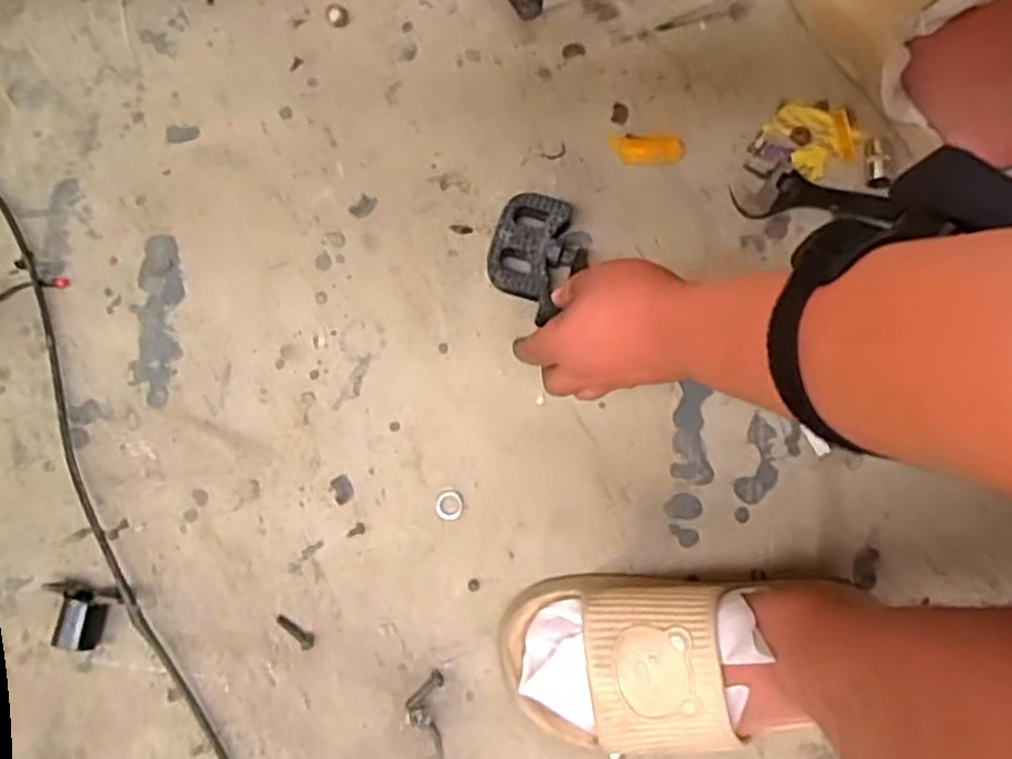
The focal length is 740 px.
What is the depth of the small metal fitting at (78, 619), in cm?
54.6
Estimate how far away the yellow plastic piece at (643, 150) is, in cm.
65.4
